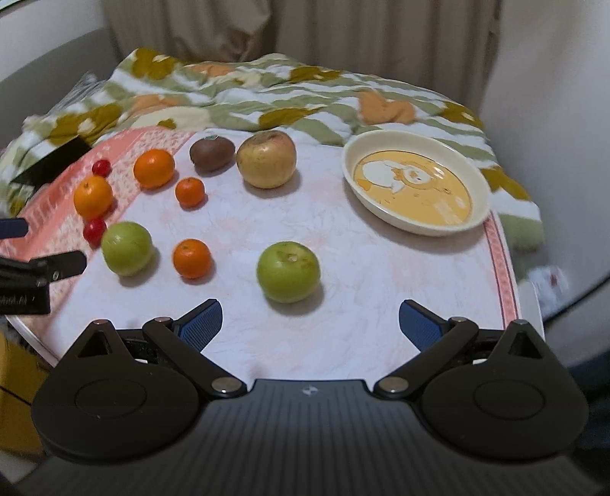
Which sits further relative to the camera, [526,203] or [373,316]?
[526,203]

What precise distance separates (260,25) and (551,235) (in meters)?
1.448

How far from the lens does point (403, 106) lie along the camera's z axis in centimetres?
89.4

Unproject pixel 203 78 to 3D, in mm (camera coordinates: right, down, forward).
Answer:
(-437, -648, 991)

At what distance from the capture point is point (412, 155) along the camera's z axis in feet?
1.307

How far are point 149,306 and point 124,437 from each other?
23.4 cm

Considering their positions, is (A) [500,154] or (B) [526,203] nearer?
(B) [526,203]

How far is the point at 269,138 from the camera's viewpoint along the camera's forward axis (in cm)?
31.4

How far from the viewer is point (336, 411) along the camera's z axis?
4.8cm

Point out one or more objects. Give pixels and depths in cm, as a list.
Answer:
- empty cream dish (477, 183): 33.6 cm

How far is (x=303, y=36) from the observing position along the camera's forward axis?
3.976 ft

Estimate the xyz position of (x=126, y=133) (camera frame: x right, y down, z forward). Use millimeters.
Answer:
(-347, -193, 437)

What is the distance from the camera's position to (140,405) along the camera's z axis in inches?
1.70

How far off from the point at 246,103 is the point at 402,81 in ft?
2.951

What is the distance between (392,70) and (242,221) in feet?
4.499

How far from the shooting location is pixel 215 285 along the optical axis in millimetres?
254

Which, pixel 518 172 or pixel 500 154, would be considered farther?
pixel 500 154

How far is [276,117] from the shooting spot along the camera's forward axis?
812 mm
